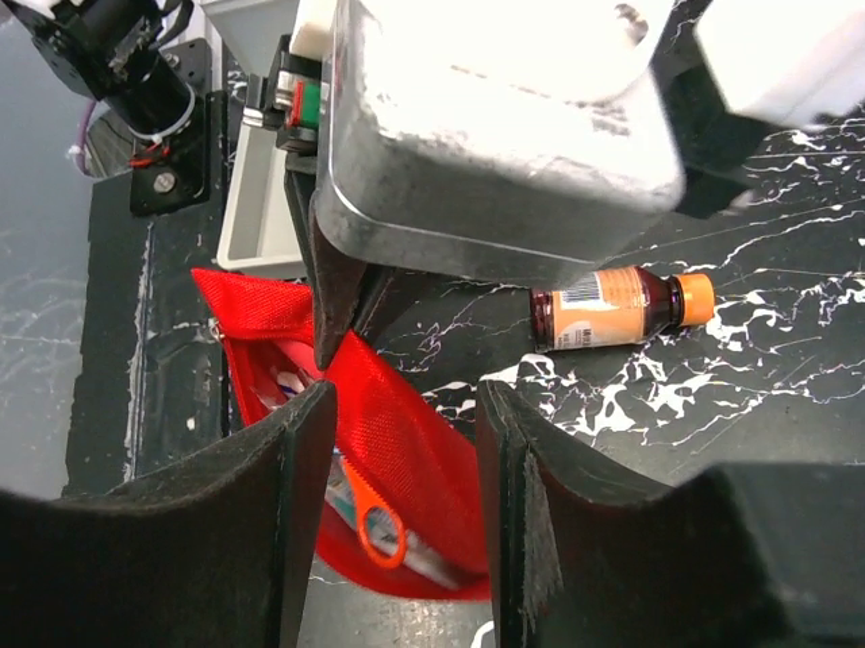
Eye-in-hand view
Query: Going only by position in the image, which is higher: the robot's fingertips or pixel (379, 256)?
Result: pixel (379, 256)
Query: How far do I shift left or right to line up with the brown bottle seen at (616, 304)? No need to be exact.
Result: right: 11 cm
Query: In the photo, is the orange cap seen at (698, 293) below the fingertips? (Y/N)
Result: N
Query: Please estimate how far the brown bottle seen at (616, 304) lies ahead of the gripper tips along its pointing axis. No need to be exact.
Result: about 11 cm
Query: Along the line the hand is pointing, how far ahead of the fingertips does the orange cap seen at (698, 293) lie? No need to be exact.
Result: about 11 cm
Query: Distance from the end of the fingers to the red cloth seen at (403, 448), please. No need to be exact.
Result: about 3 cm
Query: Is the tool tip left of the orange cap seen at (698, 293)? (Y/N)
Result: Y
